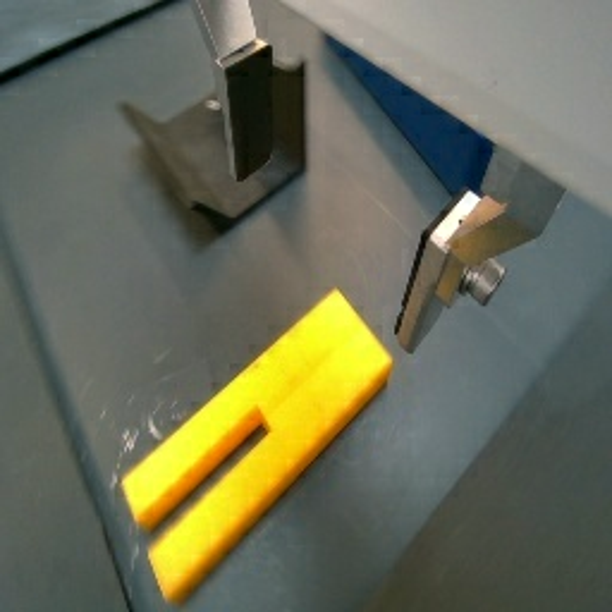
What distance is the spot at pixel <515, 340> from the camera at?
247 mm.
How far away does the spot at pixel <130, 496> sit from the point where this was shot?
191 mm.
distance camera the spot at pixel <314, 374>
219 mm.
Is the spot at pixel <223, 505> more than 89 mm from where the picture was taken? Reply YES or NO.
YES.
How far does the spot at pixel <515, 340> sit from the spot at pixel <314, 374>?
139 mm.
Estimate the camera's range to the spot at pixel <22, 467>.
192 mm.
